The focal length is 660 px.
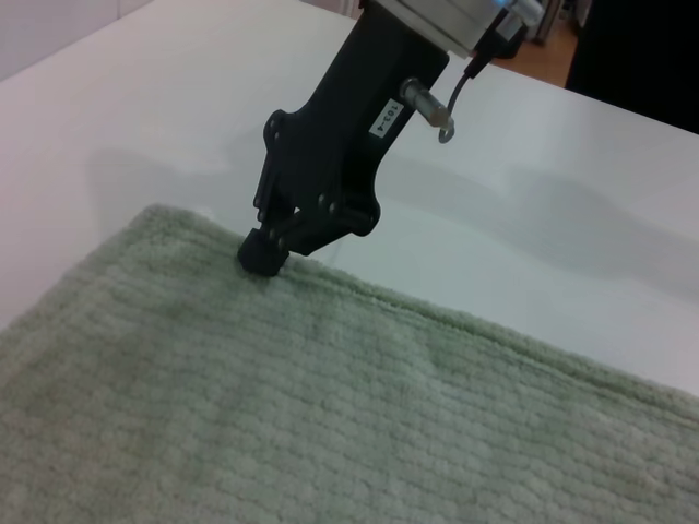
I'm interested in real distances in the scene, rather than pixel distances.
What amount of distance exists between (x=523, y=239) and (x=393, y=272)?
0.108 meters

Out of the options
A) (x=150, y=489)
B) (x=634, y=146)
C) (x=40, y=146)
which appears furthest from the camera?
(x=634, y=146)

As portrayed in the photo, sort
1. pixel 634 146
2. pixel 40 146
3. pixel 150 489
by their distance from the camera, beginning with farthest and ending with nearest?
pixel 634 146, pixel 40 146, pixel 150 489

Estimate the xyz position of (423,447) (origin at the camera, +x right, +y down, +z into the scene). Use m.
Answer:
(0.035, 0.080, 0.292)

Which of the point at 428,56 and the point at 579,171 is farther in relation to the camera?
the point at 579,171

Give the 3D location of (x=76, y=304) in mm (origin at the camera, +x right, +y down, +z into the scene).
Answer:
(-124, 18, 313)

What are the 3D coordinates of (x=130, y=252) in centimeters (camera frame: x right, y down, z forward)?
(-10.9, -0.6, 34.3)

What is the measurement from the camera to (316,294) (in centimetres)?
35.3

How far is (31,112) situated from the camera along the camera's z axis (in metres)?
0.441

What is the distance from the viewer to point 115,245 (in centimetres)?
34.5

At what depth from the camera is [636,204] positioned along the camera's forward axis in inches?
20.09

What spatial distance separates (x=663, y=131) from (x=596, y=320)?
317 mm

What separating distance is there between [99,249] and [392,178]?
0.697 ft

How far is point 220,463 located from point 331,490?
1.80 inches

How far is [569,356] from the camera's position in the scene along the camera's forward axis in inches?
13.60

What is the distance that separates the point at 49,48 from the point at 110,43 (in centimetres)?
5.2

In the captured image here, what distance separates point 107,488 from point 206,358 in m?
0.074

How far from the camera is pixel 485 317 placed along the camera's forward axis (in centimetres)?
37.5

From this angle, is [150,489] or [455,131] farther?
[455,131]

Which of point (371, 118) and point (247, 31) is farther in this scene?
point (247, 31)

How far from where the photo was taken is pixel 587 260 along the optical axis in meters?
0.440

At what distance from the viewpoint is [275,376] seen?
30.6cm

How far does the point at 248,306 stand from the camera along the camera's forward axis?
337mm
